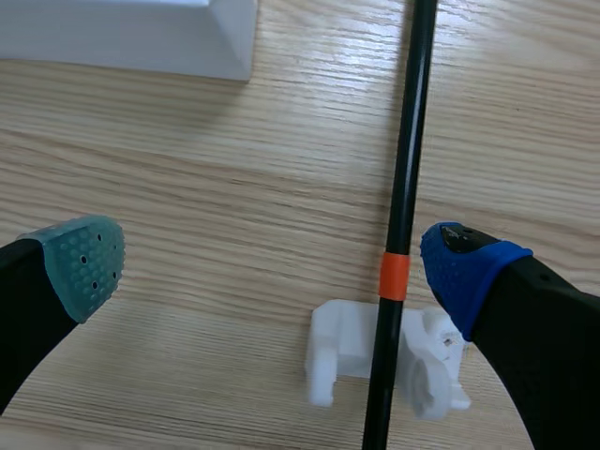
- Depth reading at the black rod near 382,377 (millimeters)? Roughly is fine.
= 169
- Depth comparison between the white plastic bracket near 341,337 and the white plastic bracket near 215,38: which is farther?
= white plastic bracket near 341,337
